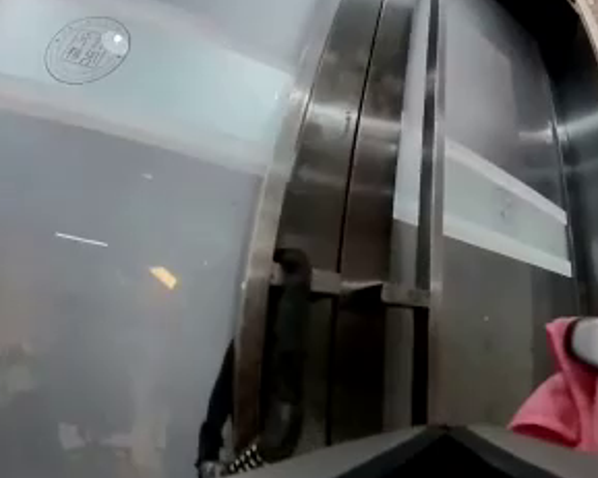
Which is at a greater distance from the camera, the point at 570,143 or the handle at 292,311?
the point at 570,143
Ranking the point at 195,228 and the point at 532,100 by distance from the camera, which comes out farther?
the point at 532,100
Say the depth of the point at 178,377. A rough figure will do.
0.38 meters
